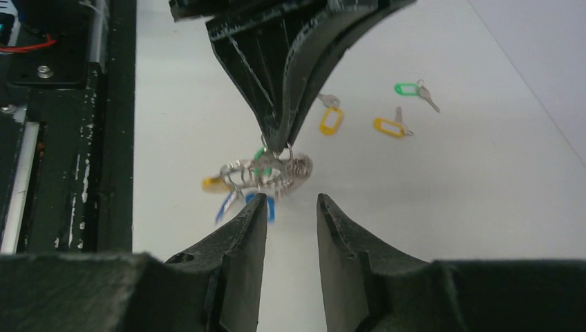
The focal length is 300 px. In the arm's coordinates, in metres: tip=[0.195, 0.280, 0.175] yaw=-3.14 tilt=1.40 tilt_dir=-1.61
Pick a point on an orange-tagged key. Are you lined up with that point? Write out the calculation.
Orange-tagged key: pixel (334, 115)
Where the gripper would land if lowered straight down: (255, 264)
Error right in the picture ~ 0.099 m
Error up in the picture ~ 0.204 m
Picture right, in the arm's axes = (cos(yaw), sin(yaw)) = (cos(-3.14), sin(-3.14)) = (-1.000, -0.002)
Picture up, in the arm's axes = (-sin(yaw), cos(yaw)) = (0.002, -1.000)
Move = error right * picture right + error up * picture up = 0.099 * (-1.000, -0.002) + 0.204 * (0.002, -1.000) = (-0.099, -0.204) m
Target = tip + move = (0.195, 0.280) + (-0.099, -0.204) = (0.096, 0.076) m
Length of the move = sqrt((-0.099)**2 + (-0.204)**2) = 0.227 m
Lined up (within 0.02 m)? 0.227 >= 0.02, so no
